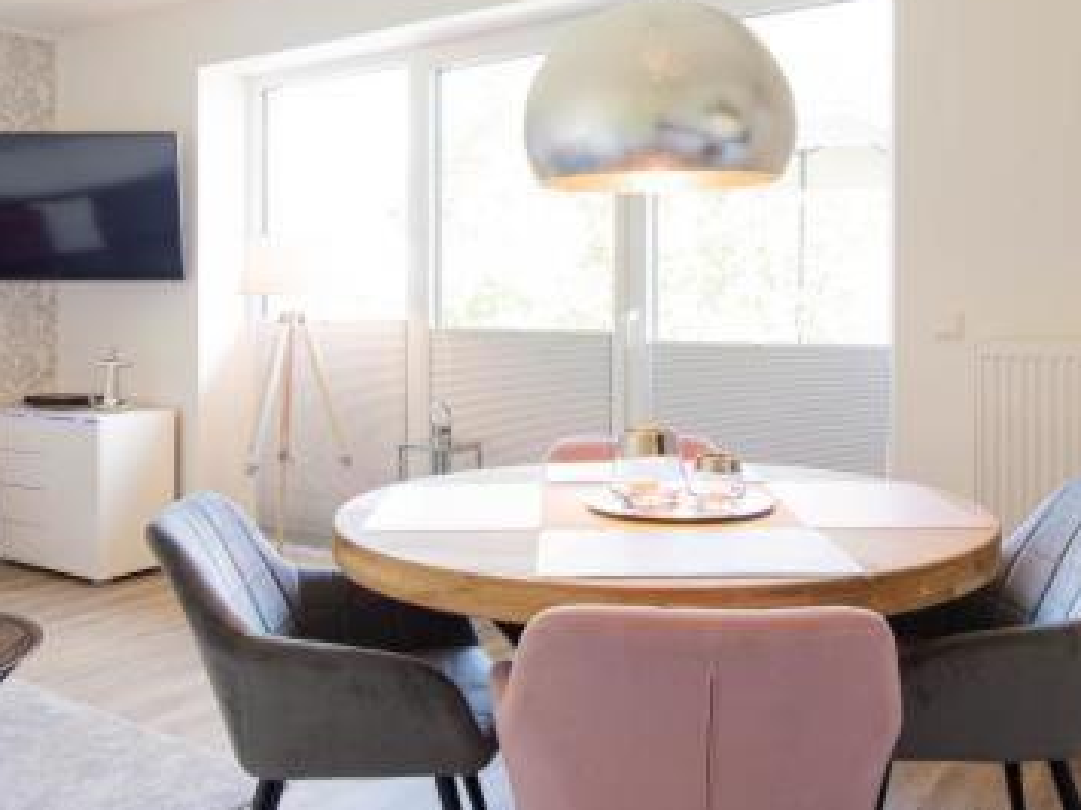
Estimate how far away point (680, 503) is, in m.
2.117
